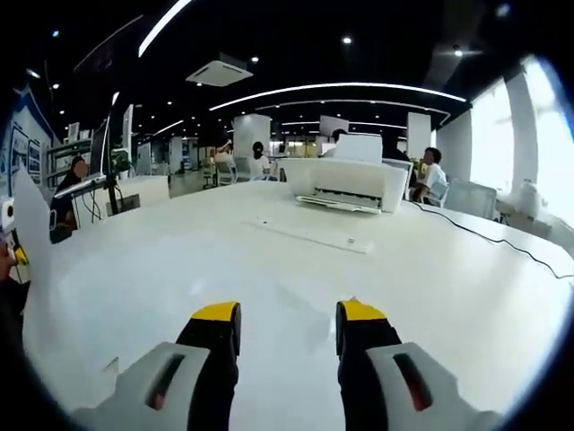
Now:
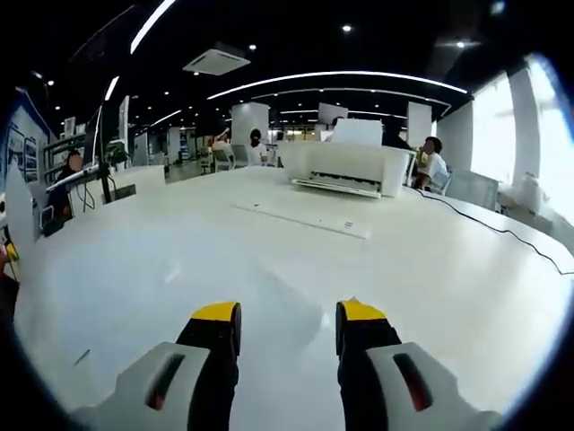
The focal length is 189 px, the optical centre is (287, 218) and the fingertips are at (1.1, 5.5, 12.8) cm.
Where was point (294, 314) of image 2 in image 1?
[300, 324]
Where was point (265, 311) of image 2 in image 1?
[272, 320]
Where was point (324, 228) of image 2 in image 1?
[327, 244]
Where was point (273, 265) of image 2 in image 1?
[281, 279]
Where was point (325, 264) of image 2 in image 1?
[329, 278]
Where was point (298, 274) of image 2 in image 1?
[304, 287]
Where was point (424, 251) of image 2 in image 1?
[421, 265]
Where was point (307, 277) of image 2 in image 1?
[312, 291]
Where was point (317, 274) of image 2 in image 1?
[322, 287]
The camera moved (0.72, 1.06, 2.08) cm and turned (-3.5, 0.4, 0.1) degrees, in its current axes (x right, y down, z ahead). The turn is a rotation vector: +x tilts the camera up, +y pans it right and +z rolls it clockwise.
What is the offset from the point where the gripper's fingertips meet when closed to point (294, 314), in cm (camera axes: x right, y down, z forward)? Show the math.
Same point in image 1: (300, 324)
Lens distortion: too large to triangulate
Depth by eye ≈ 14.3 cm
Right of the camera ≈ 0.6 cm
Down from the camera ≈ 8.0 cm
Offset = (right, down, depth) − fingertips = (0.6, 8.0, 14.3) − (1.1, 5.5, 12.8) = (-0.5, 2.5, 1.5) cm
Between the fingers? no
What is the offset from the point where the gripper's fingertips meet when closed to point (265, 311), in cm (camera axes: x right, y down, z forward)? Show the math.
Same point in image 1: (272, 320)
Lens distortion: too large to triangulate
Depth by eye ≈ 14.6 cm
Right of the camera ≈ -1.9 cm
Down from the camera ≈ 7.9 cm
Offset = (right, down, depth) − fingertips = (-1.9, 7.9, 14.6) − (1.1, 5.5, 12.8) = (-3.0, 2.4, 1.8) cm
Between the fingers? no
